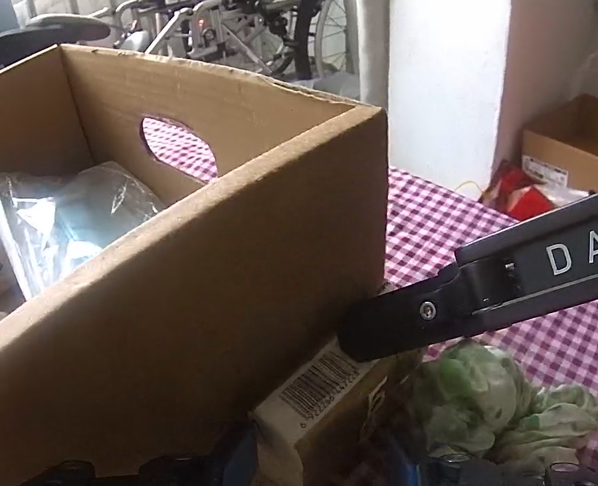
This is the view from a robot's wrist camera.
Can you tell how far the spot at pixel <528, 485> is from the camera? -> Approximately 8.2 centimetres.
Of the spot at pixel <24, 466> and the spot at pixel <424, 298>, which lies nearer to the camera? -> The spot at pixel <24, 466>.
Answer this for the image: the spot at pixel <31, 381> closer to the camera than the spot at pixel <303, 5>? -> Yes.
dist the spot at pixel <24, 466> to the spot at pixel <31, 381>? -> Approximately 2.3 centimetres.
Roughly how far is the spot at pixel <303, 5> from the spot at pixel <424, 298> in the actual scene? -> Approximately 112.8 centimetres.
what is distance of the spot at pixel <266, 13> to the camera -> Approximately 106.4 centimetres.
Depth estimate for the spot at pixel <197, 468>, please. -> Approximately 9.5 centimetres.
